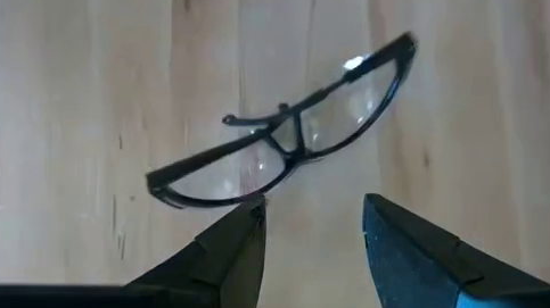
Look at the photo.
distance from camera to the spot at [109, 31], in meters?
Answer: 0.241 m or so.
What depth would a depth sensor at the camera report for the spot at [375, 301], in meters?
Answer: Looks like 0.224 m.
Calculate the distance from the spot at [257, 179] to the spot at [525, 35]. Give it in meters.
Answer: I'd say 0.212 m.
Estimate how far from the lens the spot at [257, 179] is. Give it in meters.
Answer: Looks like 0.231 m.
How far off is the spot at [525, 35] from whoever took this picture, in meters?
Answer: That's 0.250 m.
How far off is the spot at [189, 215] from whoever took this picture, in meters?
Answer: The camera is 0.227 m from the spot at [189, 215].
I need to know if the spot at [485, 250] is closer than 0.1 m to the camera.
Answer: nope
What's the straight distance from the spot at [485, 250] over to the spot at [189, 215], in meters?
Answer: About 0.187 m, straight-line.
